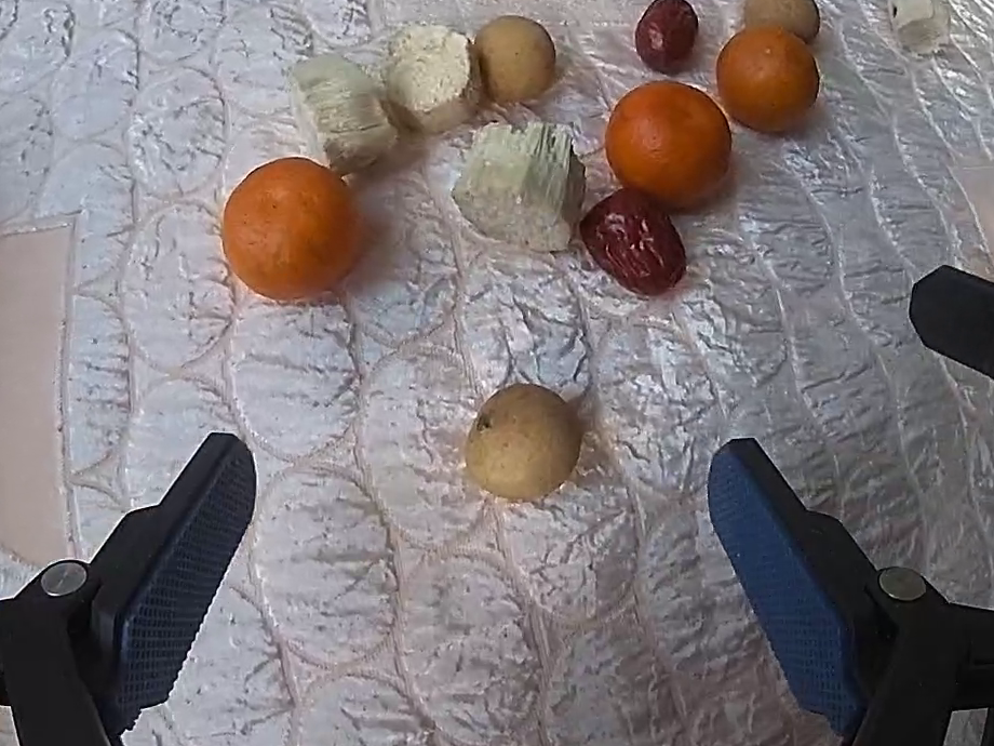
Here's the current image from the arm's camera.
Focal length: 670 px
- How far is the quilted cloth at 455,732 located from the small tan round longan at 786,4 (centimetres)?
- 23.2 centimetres
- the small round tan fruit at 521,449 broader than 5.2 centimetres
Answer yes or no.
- no
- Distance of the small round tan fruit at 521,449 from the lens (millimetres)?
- 129 millimetres
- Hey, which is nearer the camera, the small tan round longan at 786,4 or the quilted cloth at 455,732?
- the quilted cloth
